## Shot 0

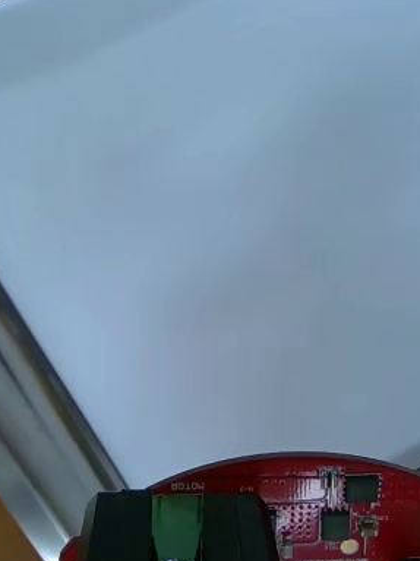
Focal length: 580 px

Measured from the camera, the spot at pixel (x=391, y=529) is 12.0 centimeters away.
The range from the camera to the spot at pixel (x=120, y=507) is 10.2 centimeters.
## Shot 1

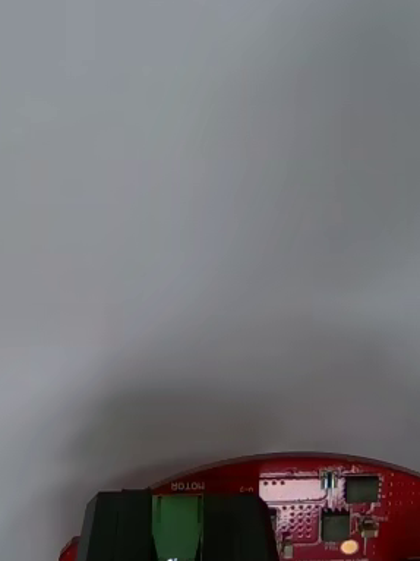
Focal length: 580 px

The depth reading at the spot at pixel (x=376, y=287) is 11.8 centimeters.
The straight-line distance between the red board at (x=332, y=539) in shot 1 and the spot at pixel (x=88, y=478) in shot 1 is 5.1 centimeters.
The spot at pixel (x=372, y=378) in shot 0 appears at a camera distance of 21.2 centimeters.
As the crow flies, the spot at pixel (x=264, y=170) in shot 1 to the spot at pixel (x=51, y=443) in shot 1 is 6.8 centimeters.
